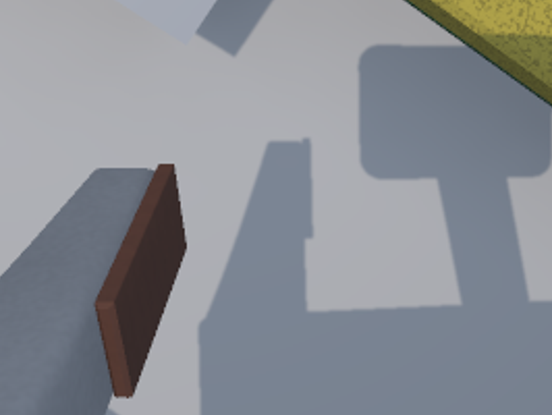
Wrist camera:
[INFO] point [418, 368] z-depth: 23.5 cm
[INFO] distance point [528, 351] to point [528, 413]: 1.6 cm
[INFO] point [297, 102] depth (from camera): 21.6 cm
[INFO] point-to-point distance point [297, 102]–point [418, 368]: 7.0 cm
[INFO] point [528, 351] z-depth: 23.8 cm
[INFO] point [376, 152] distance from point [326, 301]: 3.6 cm
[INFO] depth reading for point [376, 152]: 22.1 cm
